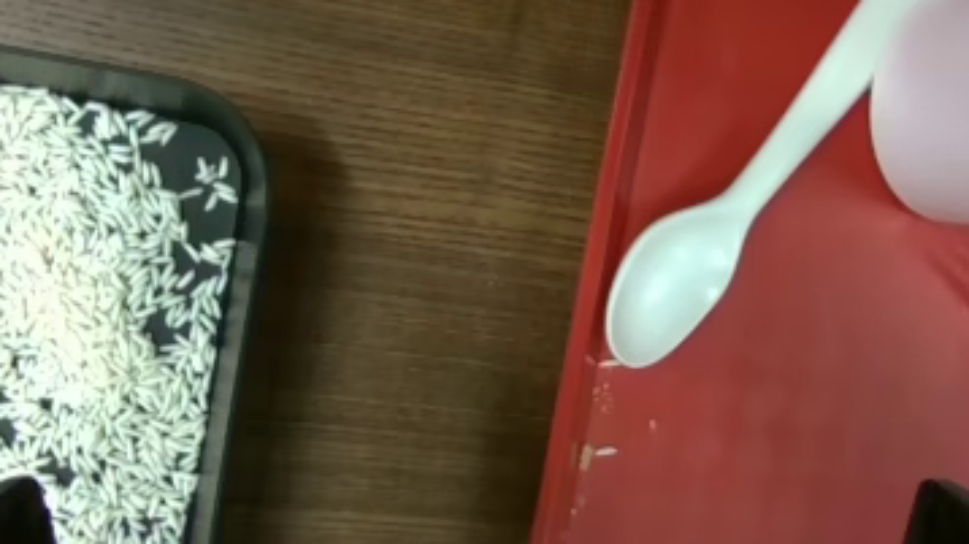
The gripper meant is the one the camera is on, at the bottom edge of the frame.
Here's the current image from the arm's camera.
Euclidean distance to the red tray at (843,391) from fingertips: 8.7 inches
remaining TCP advance to the spoon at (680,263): 6.2 inches
the spoon sideways distance from gripper: Right: 2.3 inches
